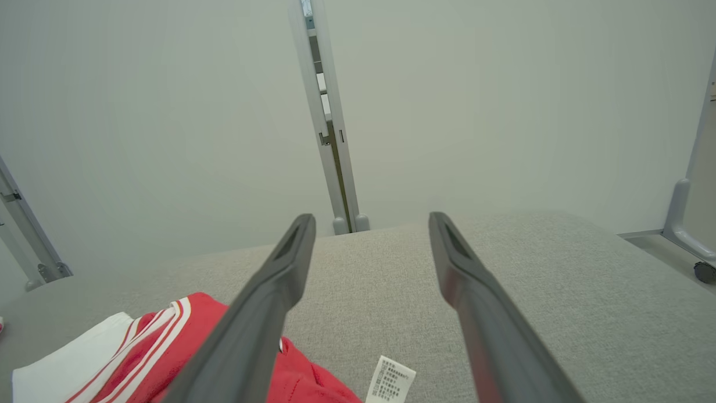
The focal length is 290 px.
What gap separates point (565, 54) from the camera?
699 millimetres

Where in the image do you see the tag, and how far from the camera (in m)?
(389,382), 0.181 m

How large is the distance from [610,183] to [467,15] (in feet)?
2.086

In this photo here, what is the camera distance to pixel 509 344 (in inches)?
2.39

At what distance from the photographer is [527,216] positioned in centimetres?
48.1

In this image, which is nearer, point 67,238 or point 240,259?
point 240,259

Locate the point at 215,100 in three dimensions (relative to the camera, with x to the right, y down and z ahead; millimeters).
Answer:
(-384, -272, 774)

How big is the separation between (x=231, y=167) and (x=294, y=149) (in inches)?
7.66

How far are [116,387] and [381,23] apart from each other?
79.8cm

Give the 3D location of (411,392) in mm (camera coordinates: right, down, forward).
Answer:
(44, 157, 234)

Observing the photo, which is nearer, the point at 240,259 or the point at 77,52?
the point at 240,259

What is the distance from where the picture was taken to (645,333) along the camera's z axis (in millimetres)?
245

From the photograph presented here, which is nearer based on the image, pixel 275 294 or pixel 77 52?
pixel 275 294

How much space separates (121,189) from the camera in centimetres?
87.0

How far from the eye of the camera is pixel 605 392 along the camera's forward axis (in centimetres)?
20.8

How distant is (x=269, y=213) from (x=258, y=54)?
0.443 metres

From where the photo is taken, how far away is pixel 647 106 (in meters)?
0.733

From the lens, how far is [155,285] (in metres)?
0.448
